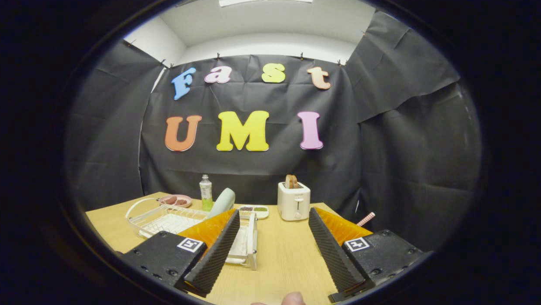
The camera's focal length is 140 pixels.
<question>how much behind the striped stick at x=366, y=219 is the wooden table at x=281, y=255
(in centimetres) Answer in JSON.</question>
<answer>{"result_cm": 6.3}</answer>
<question>Give me the depth of the spot at pixel x=376, y=173. (in centimetres) Answer in JSON.</question>
<answer>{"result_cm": 68.4}</answer>
<question>From where this photo was taken, how far away is the spot at pixel x=224, y=84 (centimetres)? Answer in JSON.</question>
<answer>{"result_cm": 89.4}</answer>
<question>Is the spot at pixel x=227, y=156 set back farther from the camera than the spot at pixel x=287, y=191? Answer in JSON.</question>
<answer>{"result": true}</answer>
<question>Could you tell me how far apart the wooden table at x=281, y=255 and the spot at pixel x=242, y=152 really are (centimetres)? Answer in JSON.</question>
<answer>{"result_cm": 71.1}</answer>
<question>How far is the spot at pixel x=242, y=152 from where the picture was taken (centimetres)? Answer in JSON.</question>
<answer>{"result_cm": 87.8}</answer>
<question>Find the depth of the spot at pixel x=329, y=157. (in centimetres) Answer in JSON.</question>
<answer>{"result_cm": 90.2}</answer>
<question>Work out how far the spot at pixel x=198, y=153 is from the camera's viewpoint. (in centimetres) Answer in JSON.</question>
<answer>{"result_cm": 85.1}</answer>
